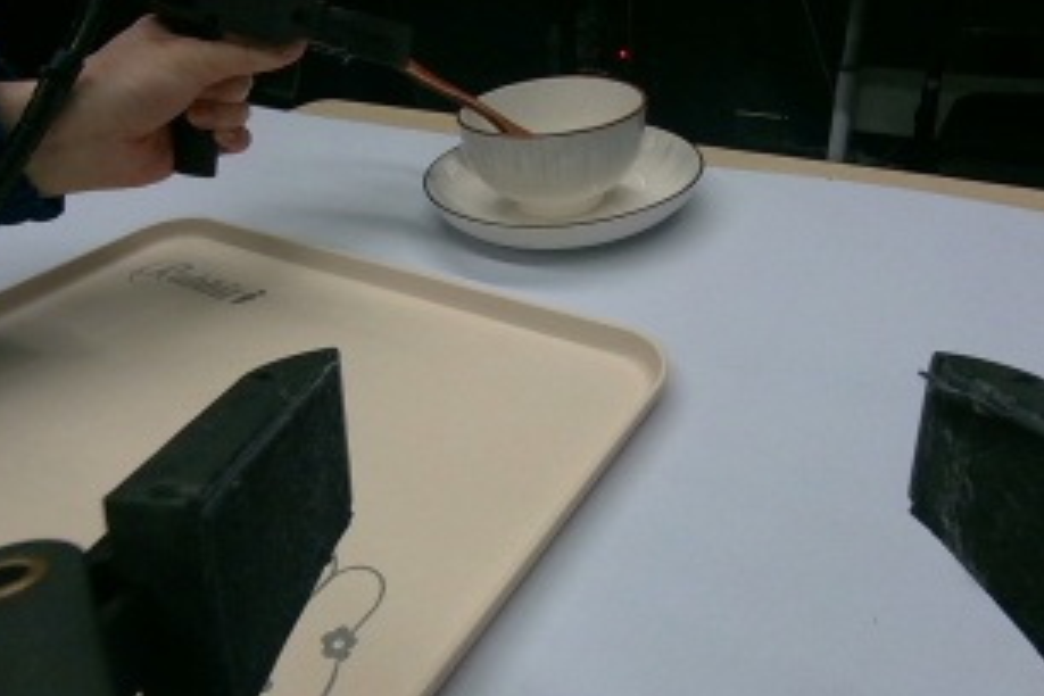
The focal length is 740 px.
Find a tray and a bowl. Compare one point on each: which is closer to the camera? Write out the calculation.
Tray: pixel (15, 404), depth ≈ 35.2 cm
Bowl: pixel (554, 168), depth ≈ 42.0 cm
Depths: 35.2 < 42.0
Answer: tray
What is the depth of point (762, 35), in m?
1.735
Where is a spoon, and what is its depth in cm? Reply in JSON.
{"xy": [458, 97], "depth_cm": 46.5}
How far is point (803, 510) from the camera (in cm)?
27.0
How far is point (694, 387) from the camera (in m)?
0.333
